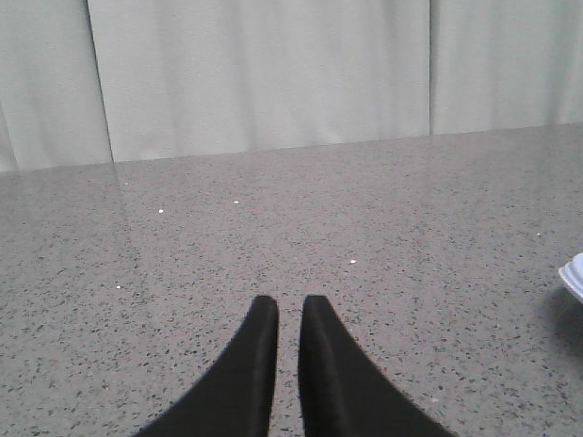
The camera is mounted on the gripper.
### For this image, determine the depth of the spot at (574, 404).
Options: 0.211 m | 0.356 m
0.211 m

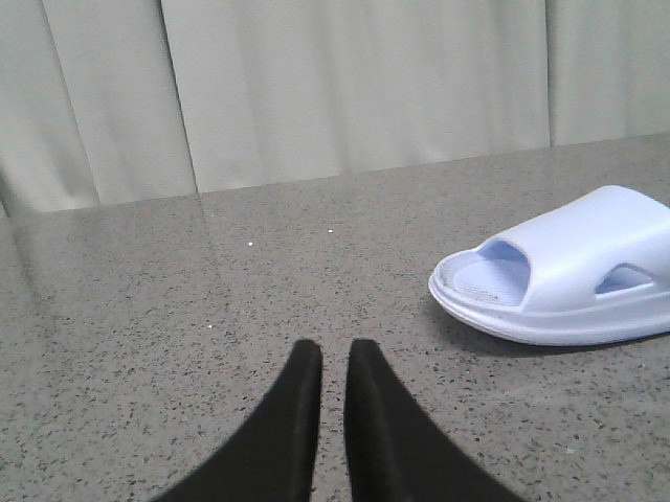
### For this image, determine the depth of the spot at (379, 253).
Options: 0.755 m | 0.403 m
0.403 m

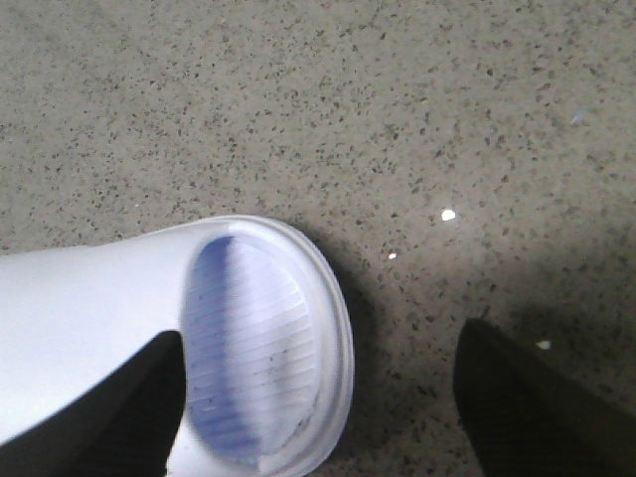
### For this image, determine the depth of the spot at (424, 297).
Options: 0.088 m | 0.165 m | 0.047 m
0.165 m

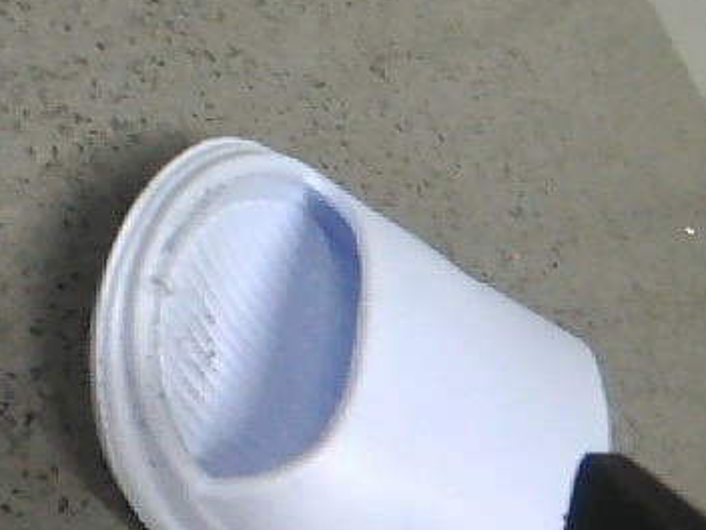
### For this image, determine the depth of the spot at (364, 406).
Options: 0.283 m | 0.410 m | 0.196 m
0.196 m

